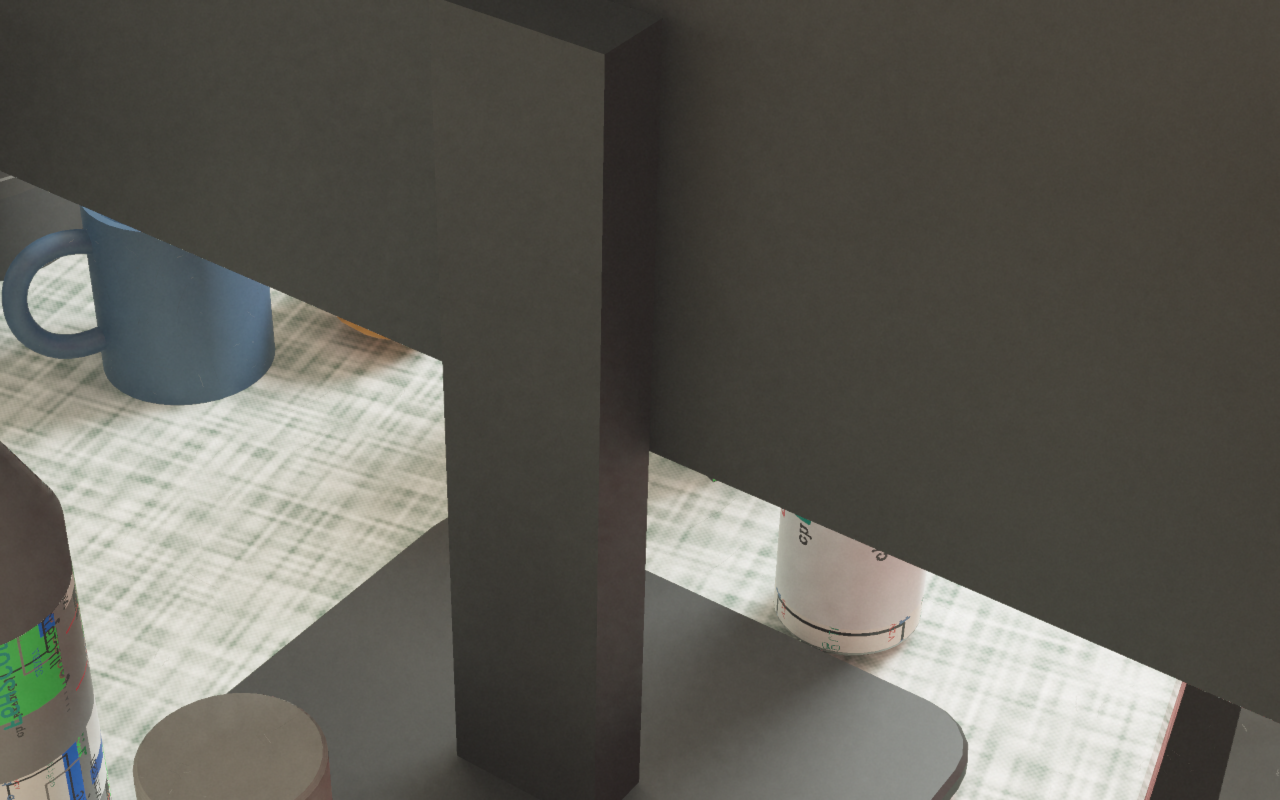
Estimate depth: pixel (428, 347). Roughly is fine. 669 millimetres
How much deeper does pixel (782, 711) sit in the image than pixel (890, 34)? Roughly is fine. 221 millimetres
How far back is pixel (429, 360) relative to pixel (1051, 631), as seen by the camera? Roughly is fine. 129 millimetres
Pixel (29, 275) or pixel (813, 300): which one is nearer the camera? Pixel (813, 300)
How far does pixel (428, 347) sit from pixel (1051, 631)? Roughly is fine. 263 millimetres
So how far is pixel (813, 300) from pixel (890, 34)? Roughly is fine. 82 millimetres
